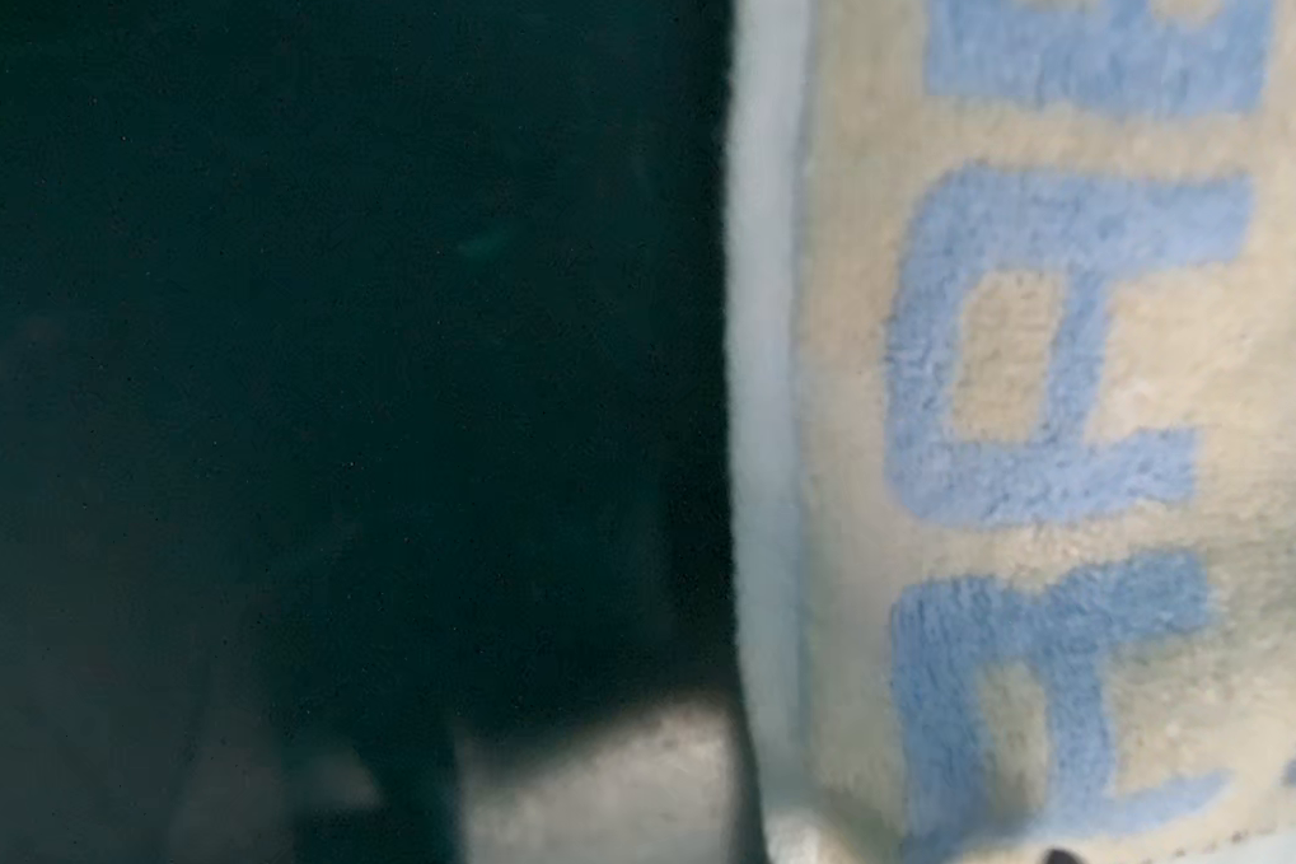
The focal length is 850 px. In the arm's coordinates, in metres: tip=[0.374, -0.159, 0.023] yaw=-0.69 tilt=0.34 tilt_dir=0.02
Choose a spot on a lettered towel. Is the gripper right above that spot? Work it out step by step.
Lettered towel: at (1257, 229)
Spot straight below the gripper: (714, 777)
Offset right in the picture ≈ 0.063 m
Offset up in the picture ≈ 0.061 m
Picture right, in the arm's axes = (cos(yaw), sin(yaw)) = (cos(-0.69), sin(-0.69)) = (0.771, -0.637)
Picture up, in the arm's axes = (-sin(yaw), cos(yaw)) = (0.637, 0.771)
Move = offset right × picture right + offset up × picture up = 0.063 × (0.771, -0.637) + 0.061 × (0.637, 0.771) = (0.087, 0.007) m
New position = tip + move = (0.374, -0.159) + (0.087, 0.007) = (0.461, -0.152) m
Length of the move = √(0.087² + 0.007²) = 0.087 m
Lined up (within 0.02 m)? 0.087 ≥ 0.02, so no
